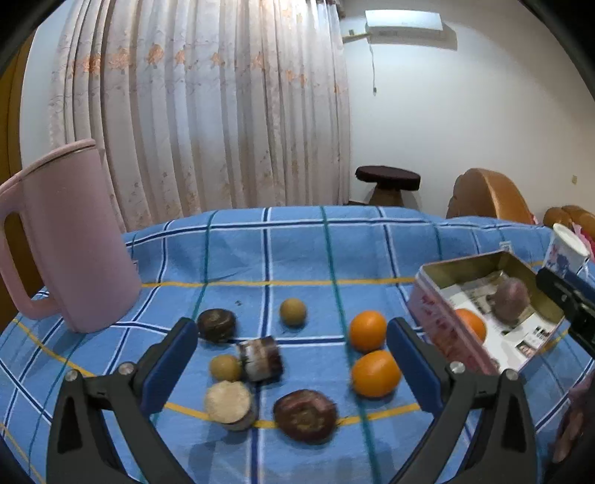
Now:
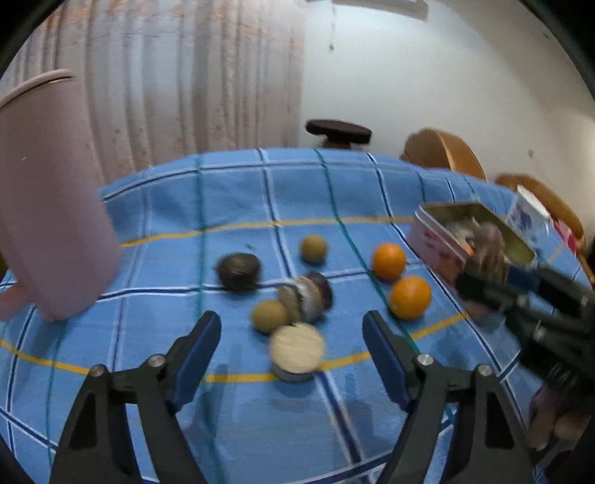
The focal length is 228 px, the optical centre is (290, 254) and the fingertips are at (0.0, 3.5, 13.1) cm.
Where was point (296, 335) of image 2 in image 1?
[229, 390]
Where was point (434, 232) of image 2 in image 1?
[432, 298]
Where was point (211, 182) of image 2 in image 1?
[217, 240]
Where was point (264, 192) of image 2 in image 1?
[263, 251]
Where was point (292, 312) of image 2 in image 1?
[240, 370]
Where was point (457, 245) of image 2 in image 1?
[455, 313]
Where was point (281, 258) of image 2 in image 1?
[263, 318]
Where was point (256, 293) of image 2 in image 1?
[228, 346]
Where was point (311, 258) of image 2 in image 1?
[289, 320]
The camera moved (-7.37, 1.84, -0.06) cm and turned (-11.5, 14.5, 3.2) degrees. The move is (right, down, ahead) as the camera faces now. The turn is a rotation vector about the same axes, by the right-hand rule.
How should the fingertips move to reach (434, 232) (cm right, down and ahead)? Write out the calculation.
In image 1: (432, 298)
Lens distortion: too large to triangulate
Estimated depth ~ 21.2 cm
Right of the camera ~ 15.7 cm
Down from the camera ~ -2.5 cm
Offset = (right, down, depth) - fingertips = (15.7, -2.5, 21.2) - (0.0, 3.5, 13.1) = (15.7, -6.0, 8.1) cm
Would closing now pinch that exact spot? no
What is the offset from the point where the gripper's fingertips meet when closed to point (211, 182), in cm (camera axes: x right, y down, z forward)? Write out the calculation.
In image 1: (217, 240)
Lens distortion: small
With the camera's turn undone = (217, 240) rotated by (11.5, -14.5, -3.2) degrees = (140, 194)
Parallax in x = 140 - 211 = -71 px
Pixels from centre = 140 - 290 = -150 px
Depth = (focal length * move right - pixels from centre * move ahead) / parallax = (228 * (-7.37) - (-150) * (-0.06)) / (-71) = (-1680.36 - 9) / (-71) = -1689.36 / (-71) = 23.8 cm
Right of the camera ~ -9.0 cm
Down from the camera ~ -8.1 cm
Offset = (right, down, depth) - fingertips = (-9.0, -8.1, 23.8) - (0.0, 3.5, 13.1) = (-9.0, -11.6, 10.7) cm
Would closing now pinch that exact spot? no
